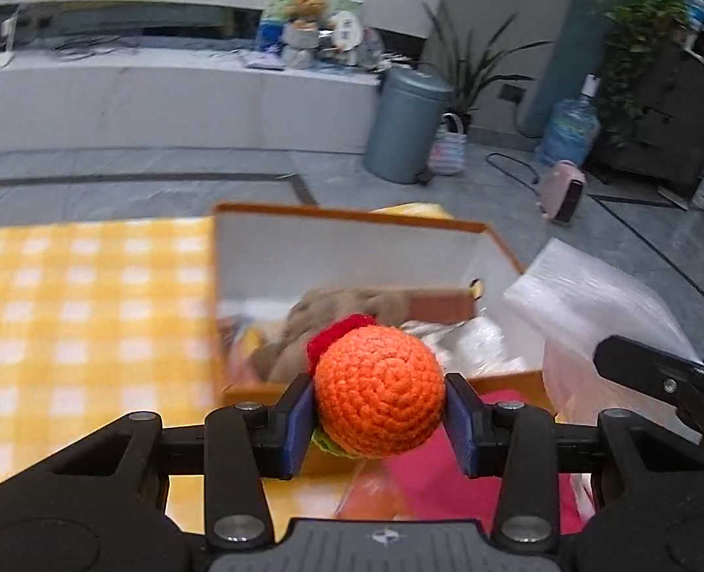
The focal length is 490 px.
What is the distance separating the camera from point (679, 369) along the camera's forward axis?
18.9cm

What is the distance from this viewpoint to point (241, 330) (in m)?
0.422

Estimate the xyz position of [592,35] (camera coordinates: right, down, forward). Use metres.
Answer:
(1.272, -1.343, 2.134)

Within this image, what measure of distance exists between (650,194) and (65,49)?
3.233 meters

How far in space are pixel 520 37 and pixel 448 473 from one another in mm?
2352

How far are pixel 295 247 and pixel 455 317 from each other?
0.163m

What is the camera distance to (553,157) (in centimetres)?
239.8

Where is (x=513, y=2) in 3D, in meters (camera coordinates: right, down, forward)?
(0.740, -1.325, 1.922)

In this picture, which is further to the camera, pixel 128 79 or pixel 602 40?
pixel 602 40

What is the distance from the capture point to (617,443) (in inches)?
3.15

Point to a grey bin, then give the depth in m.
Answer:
(405, 124), 1.673 m

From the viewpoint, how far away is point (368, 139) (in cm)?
181.9

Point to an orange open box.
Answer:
(346,215)

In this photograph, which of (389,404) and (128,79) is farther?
(128,79)

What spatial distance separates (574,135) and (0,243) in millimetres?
2508

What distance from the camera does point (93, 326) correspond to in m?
0.411

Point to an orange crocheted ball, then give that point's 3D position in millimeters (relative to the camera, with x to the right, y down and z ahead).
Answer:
(379, 389), at (7, 27, 124)

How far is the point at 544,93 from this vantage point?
2330mm

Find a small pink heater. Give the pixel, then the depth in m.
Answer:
[562, 188], 1.775 m

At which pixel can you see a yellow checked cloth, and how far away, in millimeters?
(21, 317), 389 millimeters

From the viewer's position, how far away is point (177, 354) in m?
0.416

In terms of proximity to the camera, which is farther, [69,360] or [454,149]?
[454,149]
